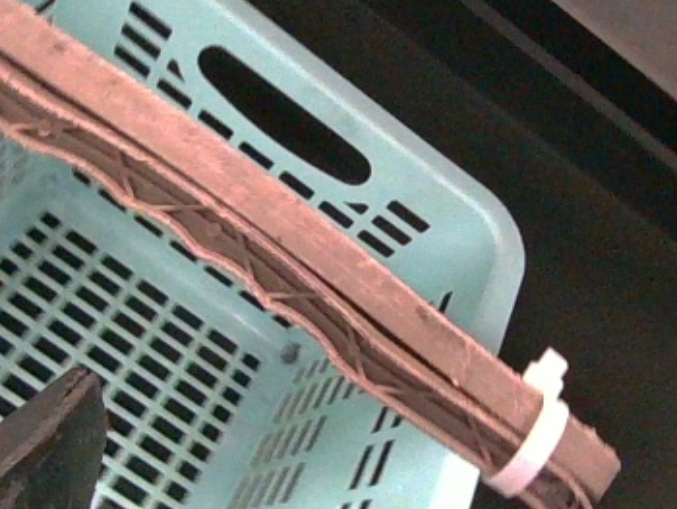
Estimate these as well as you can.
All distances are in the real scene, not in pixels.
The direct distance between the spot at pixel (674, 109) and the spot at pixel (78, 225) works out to 64.9 cm.
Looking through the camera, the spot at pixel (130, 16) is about 38.9 cm away.
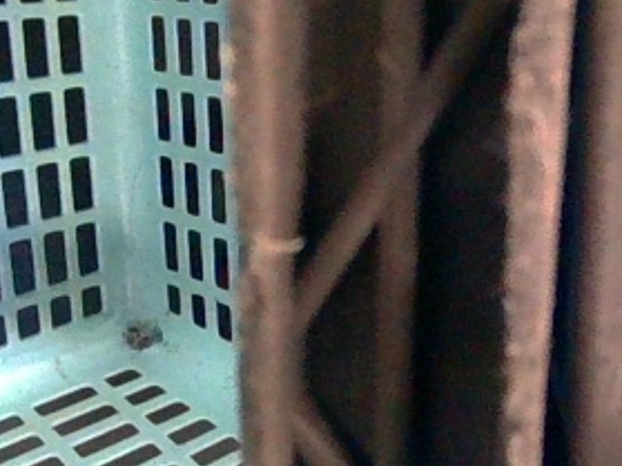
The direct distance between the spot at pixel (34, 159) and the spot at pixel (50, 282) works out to 5.1 cm.
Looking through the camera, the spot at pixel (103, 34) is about 34.0 cm away.
